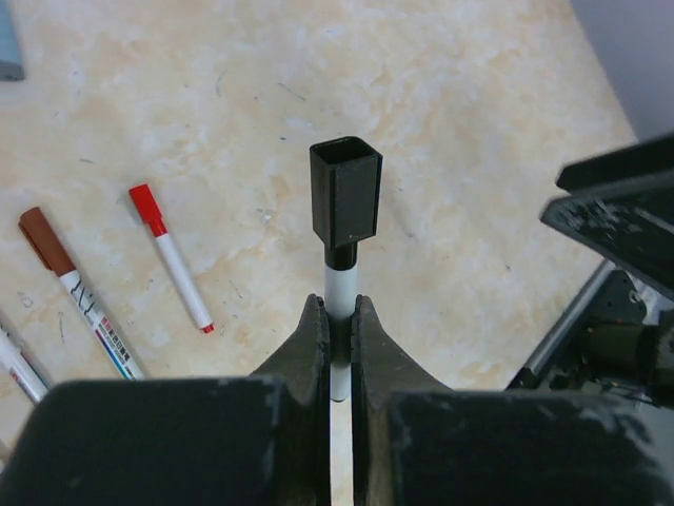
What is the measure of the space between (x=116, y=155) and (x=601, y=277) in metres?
0.488

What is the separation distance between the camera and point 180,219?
10.98 inches

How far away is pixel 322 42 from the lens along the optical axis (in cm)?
33.3

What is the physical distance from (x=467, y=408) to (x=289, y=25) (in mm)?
351

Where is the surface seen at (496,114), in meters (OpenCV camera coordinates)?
(0.155, -0.140, 0.412)

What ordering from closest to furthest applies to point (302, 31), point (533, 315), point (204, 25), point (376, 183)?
point (376, 183)
point (204, 25)
point (302, 31)
point (533, 315)

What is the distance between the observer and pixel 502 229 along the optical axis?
0.405m

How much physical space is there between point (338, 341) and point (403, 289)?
25.6 cm

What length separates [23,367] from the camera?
0.754 feet

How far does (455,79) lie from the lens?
391mm

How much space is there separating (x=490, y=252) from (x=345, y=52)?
22.4 centimetres

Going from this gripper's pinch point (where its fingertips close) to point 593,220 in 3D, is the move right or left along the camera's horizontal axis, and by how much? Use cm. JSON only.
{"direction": "right", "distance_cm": 10.7}

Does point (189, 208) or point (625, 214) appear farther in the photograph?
point (189, 208)

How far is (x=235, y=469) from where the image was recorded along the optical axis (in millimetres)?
30

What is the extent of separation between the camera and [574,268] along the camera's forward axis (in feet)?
1.465

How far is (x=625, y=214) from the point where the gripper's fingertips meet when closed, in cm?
12.2

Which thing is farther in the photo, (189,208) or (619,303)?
(619,303)

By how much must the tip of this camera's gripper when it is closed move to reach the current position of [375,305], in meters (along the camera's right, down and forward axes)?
(0.026, 0.023, 0.189)

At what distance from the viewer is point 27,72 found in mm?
247

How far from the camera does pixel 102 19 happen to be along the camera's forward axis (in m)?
0.266

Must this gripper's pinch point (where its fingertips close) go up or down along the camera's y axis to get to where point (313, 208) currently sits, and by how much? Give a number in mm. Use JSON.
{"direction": "up", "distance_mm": 30}

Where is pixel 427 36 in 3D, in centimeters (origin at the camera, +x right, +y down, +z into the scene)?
(7.9, -20.2, 38.0)

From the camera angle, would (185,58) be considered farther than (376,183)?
Yes

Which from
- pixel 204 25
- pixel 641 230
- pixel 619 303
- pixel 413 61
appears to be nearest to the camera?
pixel 641 230

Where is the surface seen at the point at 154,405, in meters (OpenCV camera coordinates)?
(-0.015, 0.012, 0.033)

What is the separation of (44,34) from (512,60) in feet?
1.335

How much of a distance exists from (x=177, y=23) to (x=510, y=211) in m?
0.332
